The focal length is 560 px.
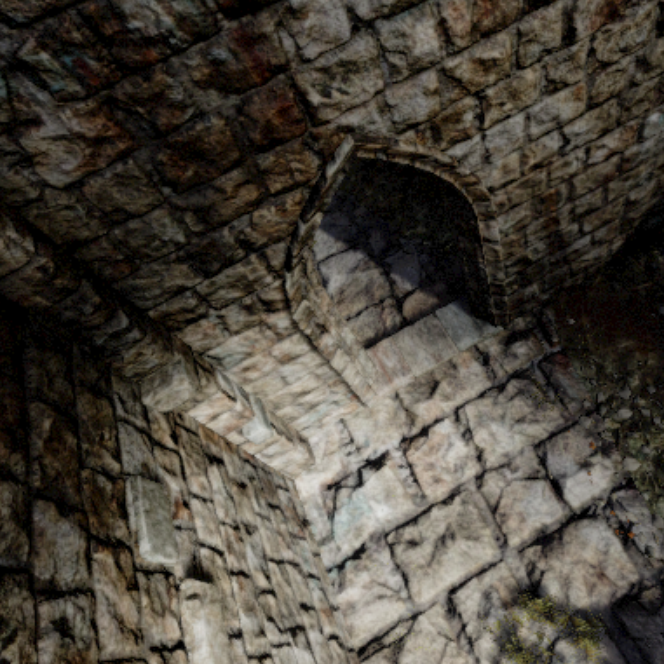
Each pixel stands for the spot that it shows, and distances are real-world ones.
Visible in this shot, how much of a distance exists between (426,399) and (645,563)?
2925 mm

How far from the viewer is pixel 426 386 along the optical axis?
7282mm

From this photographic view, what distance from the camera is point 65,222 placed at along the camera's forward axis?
357 cm

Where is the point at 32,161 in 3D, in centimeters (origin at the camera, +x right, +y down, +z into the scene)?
(-161, -95, 318)

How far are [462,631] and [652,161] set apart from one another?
533 centimetres

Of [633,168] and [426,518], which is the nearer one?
[633,168]

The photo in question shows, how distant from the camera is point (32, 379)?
3.51 m

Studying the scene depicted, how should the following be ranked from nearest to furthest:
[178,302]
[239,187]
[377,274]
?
[239,187] → [178,302] → [377,274]

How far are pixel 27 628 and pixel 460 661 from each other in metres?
4.69

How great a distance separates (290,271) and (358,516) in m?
3.69

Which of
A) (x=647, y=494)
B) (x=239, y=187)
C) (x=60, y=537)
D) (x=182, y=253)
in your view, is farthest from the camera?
(x=647, y=494)

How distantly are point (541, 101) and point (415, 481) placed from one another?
15.1 ft

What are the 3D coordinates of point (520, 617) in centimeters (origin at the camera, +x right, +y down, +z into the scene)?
(199, 291, 604)

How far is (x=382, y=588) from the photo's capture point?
21.6 feet

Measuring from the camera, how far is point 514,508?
6422 mm

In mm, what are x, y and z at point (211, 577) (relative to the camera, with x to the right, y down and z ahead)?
(-829, 1739, 4501)

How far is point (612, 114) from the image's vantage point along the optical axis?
4475 millimetres

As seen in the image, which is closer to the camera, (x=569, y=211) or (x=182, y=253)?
(x=182, y=253)

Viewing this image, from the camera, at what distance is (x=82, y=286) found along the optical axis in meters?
3.73

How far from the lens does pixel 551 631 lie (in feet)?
19.3

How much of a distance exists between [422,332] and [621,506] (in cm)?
307

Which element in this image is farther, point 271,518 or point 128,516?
point 271,518

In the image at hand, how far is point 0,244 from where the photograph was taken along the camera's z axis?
324cm
